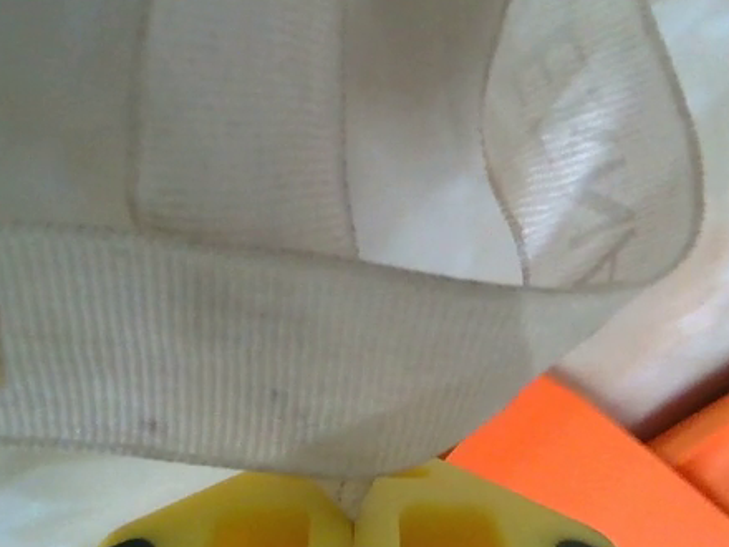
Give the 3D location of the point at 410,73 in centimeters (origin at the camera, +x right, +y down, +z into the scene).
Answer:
(0.6, -2.5, 8.0)

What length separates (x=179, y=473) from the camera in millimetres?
112

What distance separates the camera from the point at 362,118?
0.266 feet

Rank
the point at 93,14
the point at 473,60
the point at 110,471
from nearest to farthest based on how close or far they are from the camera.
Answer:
1. the point at 93,14
2. the point at 473,60
3. the point at 110,471

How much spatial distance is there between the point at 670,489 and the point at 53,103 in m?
0.168

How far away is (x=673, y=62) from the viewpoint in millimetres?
99

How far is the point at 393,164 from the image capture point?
0.290 feet

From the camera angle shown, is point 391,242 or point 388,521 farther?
point 391,242

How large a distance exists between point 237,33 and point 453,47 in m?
0.030

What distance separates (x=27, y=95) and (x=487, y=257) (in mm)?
74

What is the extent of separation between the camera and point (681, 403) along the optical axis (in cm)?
19.3

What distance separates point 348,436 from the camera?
66 mm

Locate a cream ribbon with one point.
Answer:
(246, 310)

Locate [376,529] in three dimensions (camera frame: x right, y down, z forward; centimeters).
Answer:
(0.1, 2.6, 6.8)

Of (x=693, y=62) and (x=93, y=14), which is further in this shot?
(x=693, y=62)

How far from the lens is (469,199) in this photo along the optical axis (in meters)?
0.099

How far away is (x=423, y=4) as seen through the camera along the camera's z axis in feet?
0.244

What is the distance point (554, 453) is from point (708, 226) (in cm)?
5.9
